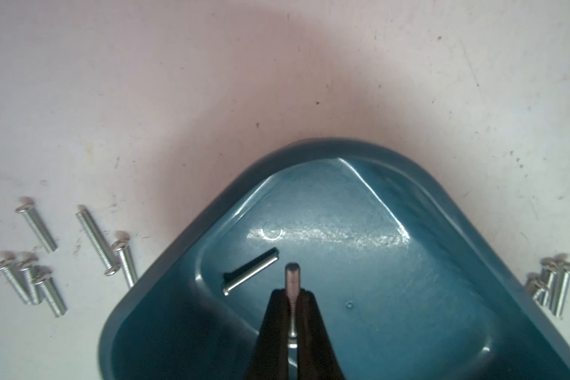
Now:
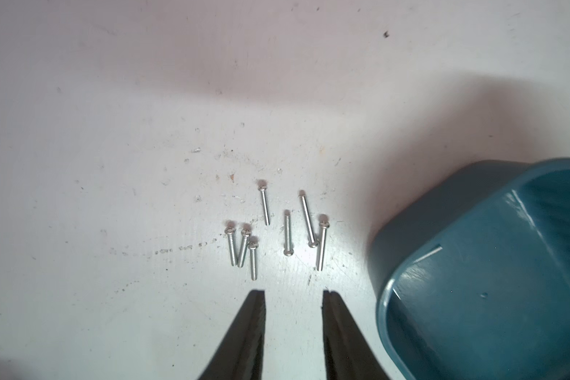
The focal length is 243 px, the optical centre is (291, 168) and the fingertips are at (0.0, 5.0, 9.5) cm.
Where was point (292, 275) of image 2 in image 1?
[109, 304]
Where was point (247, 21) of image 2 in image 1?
out of view
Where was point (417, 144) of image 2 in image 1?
[218, 127]
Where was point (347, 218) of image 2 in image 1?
[153, 233]
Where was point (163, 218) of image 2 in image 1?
out of view
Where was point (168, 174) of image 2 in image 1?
out of view
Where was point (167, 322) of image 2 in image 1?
out of view
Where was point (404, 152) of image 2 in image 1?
[203, 139]
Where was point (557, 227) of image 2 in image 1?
[418, 218]
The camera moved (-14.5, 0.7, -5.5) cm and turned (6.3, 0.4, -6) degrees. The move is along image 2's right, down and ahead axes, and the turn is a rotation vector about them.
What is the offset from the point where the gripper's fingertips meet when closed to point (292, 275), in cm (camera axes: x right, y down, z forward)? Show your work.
Match in image 1: (109, 304)
Lens distortion: small
Without the rotation = (109, 304) rotated by (-6.3, -0.4, 6) degrees = (78, 320)
Shift in x = 78 - 292 = -214 px
Pixels from centre = 78 - 291 = -213 px
Depth = (focal length · move right - pixels from centre · move ahead) / shift = (243 · (-14.5) - (-213) · (-5.5)) / (-214) = (-3523.5 - 1171.5) / (-214) = -4695 / (-214) = 21.9 cm
Right of the camera ≈ 0.1 cm
Down from the camera ≈ 9.0 cm
From the fingertips = (right, down, depth) - fingertips = (0.1, 9.0, 21.9) - (0.0, 5.0, 9.5) = (0.1, 4.0, 12.4) cm
Between the fingers? no
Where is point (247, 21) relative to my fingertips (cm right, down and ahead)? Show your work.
Match in image 1: out of view, so can't triangulate
Depth by eye ≈ 18.3 cm
Right of the camera ≈ -3.3 cm
Down from the camera ≈ -10.3 cm
From the fingertips = (right, down, depth) - fingertips = (-3.3, -10.3, 18.3) - (0.0, 5.0, 9.5) = (-3.3, -15.3, 8.8) cm
Between the fingers? no
